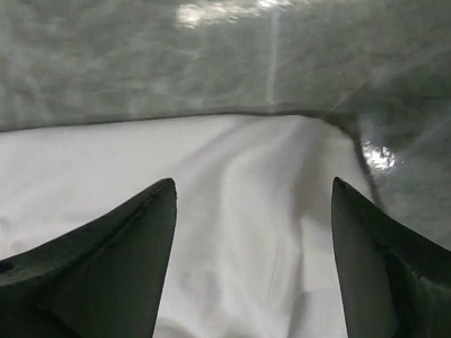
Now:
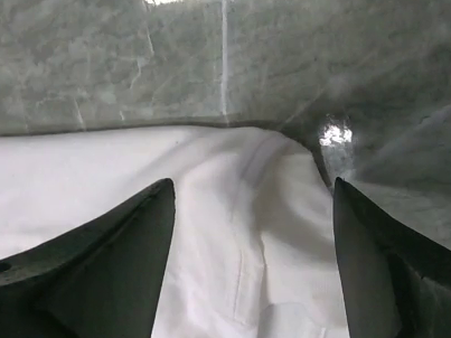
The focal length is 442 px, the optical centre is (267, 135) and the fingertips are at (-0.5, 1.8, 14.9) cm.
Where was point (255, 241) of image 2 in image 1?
[294, 226]
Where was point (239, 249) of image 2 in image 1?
[277, 234]
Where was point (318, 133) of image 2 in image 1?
[359, 121]
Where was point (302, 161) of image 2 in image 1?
[343, 148]
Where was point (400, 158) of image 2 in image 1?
[436, 145]
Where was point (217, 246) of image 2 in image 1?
[256, 232]
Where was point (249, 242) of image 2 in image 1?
[287, 227]
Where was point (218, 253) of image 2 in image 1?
[257, 239]
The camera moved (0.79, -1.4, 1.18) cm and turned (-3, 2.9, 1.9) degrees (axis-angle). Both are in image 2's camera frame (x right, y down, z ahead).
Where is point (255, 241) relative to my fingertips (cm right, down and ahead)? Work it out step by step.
Same point in image 1: (294, 226)
Lens distortion: small
Corrected for the turn = (294, 226) rotated by (3, -2.9, -1.9) degrees = (274, 201)
Shift in y = 201 - 241 = -40 px
Pixels from centre = 201 - 135 = 66 px
Depth = (focal length * move down - pixels from centre * move ahead) / shift = (442 * (-1.4) - 66 * 1.18) / (-40) = (-618.8 - 77.88) / (-40) = -696.68 / (-40) = 17.4 cm
Right of the camera = (x - centre x) * depth / focal length = (255 - 267) * 17.4 / 442 = -0.5 cm
Down from the camera = (y - centre y) * depth / focal length = (241 - 135) * 17.4 / 442 = 4.2 cm
From the fingertips = (right, down, depth) - fingertips = (-0.5, 4.2, 17.4) - (-0.5, 1.8, 14.9) = (0.0, 2.4, 2.5) cm
Between the fingers? no
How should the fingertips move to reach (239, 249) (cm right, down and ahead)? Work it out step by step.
Same point in image 1: (277, 234)
Lens distortion: small
Corrected for the turn = (277, 234) rotated by (3, -2.9, -1.9) degrees = (257, 210)
Shift in y = 210 - 249 = -39 px
Pixels from centre = 210 - 135 = 75 px
Depth = (focal length * move down - pixels from centre * move ahead) / shift = (442 * (-1.4) - 75 * 1.18) / (-39) = (-618.8 - 88.5) / (-39) = -707.3 / (-39) = 18.1 cm
Right of the camera = (x - centre x) * depth / focal length = (239 - 267) * 18.1 / 442 = -1.1 cm
Down from the camera = (y - centre y) * depth / focal length = (249 - 135) * 18.1 / 442 = 4.7 cm
From the fingertips = (right, down, depth) - fingertips = (-1.1, 4.7, 18.1) - (-0.5, 1.8, 14.9) = (-0.6, 2.9, 3.2) cm
Between the fingers? no
